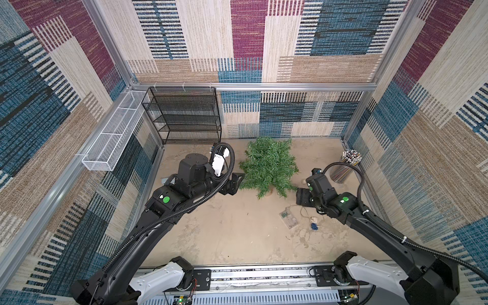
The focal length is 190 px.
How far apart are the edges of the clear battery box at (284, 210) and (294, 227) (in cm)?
8.5
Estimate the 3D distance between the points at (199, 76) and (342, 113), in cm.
83.7
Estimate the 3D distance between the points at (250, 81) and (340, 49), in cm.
42.1
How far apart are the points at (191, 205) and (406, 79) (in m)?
0.959
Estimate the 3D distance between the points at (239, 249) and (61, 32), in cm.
98.1
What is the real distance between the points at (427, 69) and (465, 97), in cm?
18.1
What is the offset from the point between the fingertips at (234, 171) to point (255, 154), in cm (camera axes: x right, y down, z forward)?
7.4, -6.0, 7.6
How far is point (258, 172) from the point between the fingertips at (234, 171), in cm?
12.9
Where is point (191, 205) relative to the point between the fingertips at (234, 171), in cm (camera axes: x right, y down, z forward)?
-9.5, 7.0, -19.2
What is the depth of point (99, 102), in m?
0.760
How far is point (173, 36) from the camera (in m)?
0.795
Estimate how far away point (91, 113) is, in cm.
72.0
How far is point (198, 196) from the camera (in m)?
0.513
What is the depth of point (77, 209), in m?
0.652
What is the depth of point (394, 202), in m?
0.871
